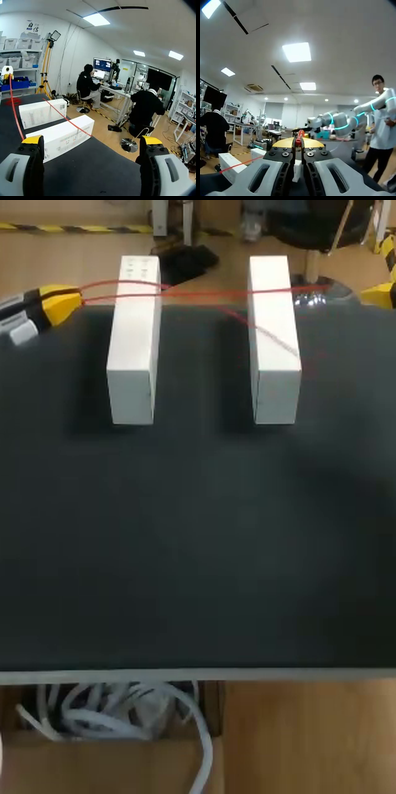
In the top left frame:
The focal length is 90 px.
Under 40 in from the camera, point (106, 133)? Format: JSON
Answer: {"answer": false}
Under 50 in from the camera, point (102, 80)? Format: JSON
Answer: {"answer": false}
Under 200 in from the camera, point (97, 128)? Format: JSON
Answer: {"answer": true}
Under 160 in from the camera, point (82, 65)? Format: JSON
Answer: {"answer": true}
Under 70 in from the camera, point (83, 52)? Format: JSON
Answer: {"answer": false}
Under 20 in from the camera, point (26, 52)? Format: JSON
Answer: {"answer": false}
